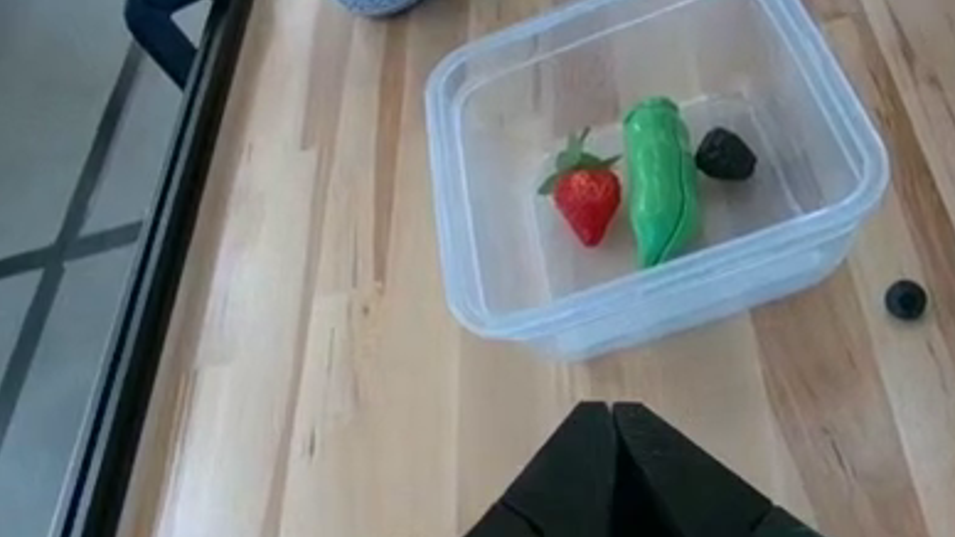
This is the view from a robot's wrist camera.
> Considering only horizontal position, should the dark berry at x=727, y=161 be moved right or left to be centred in the frame?
Options: left | right
left
> If the gripper moves to the left, does it get farther from the green pod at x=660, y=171?
Options: Yes | No
Yes
> Is the strawberry at x=584, y=185 displaced by more than 0.82 centimeters from the gripper's pointing axis?
Options: Yes | No
Yes
